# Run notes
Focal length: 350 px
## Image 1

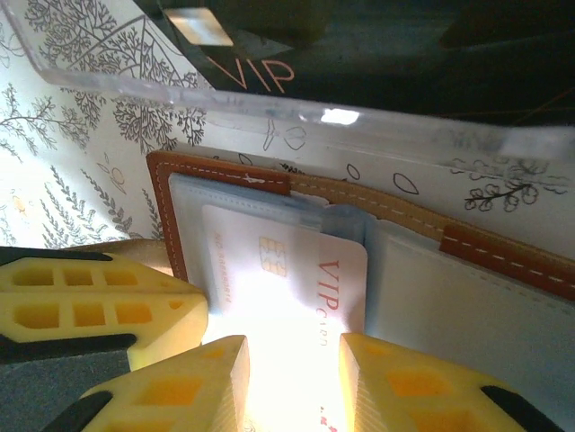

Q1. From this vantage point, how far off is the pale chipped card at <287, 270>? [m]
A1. In this image, the depth of the pale chipped card at <287, 270> is roughly 0.099m.

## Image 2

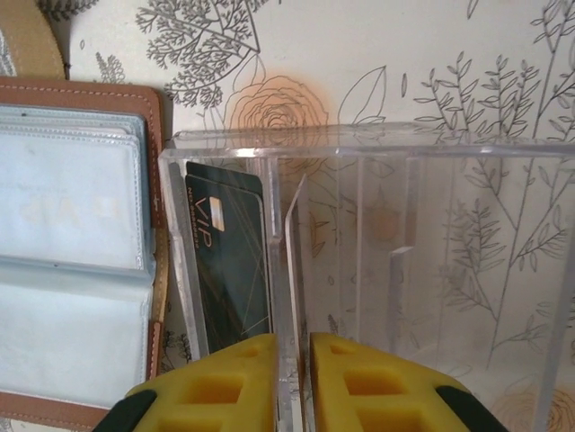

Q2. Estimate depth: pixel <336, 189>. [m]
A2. The distance between the lens and pixel <336, 189> is 0.138m.

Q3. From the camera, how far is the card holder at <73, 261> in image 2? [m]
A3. Looking through the camera, the card holder at <73, 261> in image 2 is about 0.150m away.

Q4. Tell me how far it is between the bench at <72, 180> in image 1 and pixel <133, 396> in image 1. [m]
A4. The actual distance between the bench at <72, 180> in image 1 and pixel <133, 396> in image 1 is close to 0.144m.

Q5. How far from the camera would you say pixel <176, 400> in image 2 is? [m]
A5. Seen from the camera, pixel <176, 400> in image 2 lies at a depth of 0.061m.

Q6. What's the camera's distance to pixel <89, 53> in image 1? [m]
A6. From the lens, pixel <89, 53> in image 1 is about 0.124m away.

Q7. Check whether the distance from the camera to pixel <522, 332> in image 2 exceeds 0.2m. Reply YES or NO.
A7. NO.

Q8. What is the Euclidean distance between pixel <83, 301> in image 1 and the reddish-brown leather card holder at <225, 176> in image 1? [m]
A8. The real-world distance between pixel <83, 301> in image 1 and the reddish-brown leather card holder at <225, 176> in image 1 is approximately 0.054m.

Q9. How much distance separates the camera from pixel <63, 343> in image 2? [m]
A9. Pixel <63, 343> in image 2 is at a depth of 0.158m.

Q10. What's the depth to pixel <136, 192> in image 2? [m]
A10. Pixel <136, 192> in image 2 appears at a camera distance of 0.138m.

